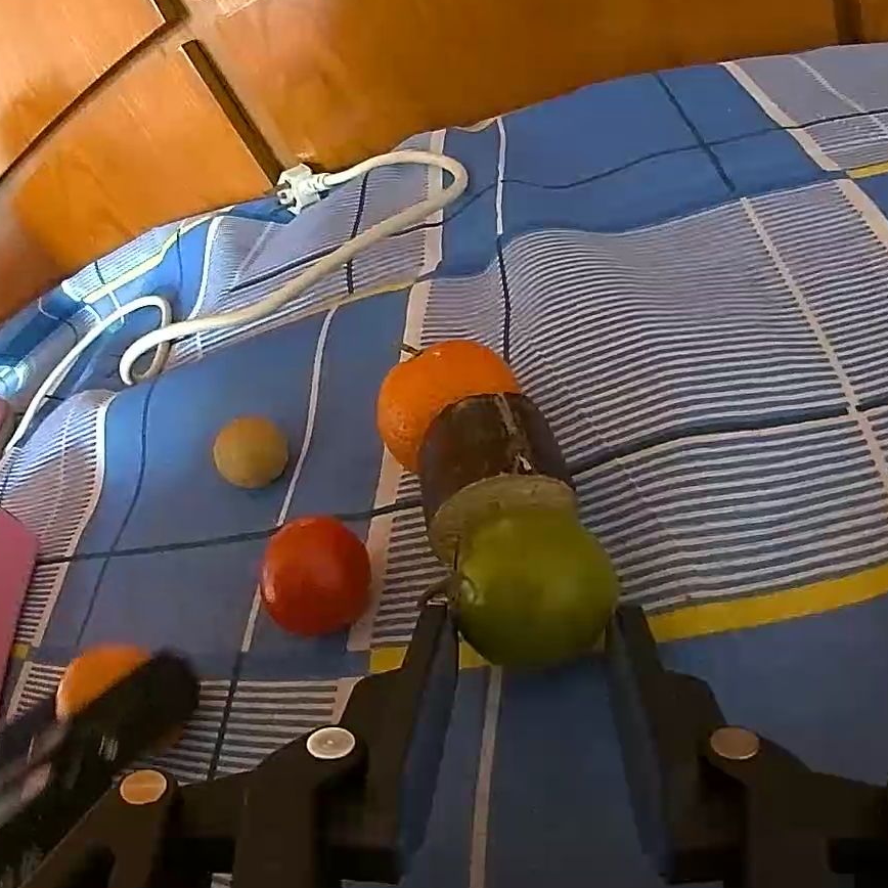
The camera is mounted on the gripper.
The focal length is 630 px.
The true width of the green fruit @ (534, 592) is 3.0 centimetres.
The segment joining the green fruit @ (534, 592) and the yellowish fruit @ (250, 449) has a length of 13.1 centimetres.
Along the camera's viewing axis, the red tomato @ (313, 574) is 14.5 centimetres out.
The orange @ (449, 371) has a depth from the camera of 15.6 centimetres.
